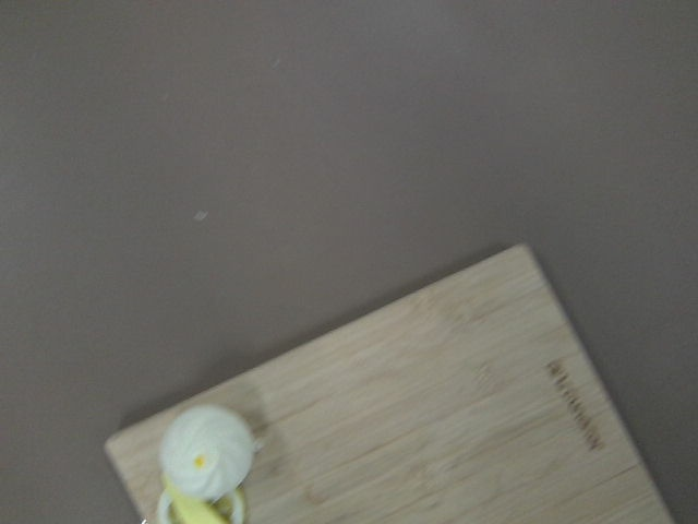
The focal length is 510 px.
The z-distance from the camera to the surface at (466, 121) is 0.376 m.
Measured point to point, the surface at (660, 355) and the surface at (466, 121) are 0.223 m apart.
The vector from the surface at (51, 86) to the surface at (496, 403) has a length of 0.395 m.
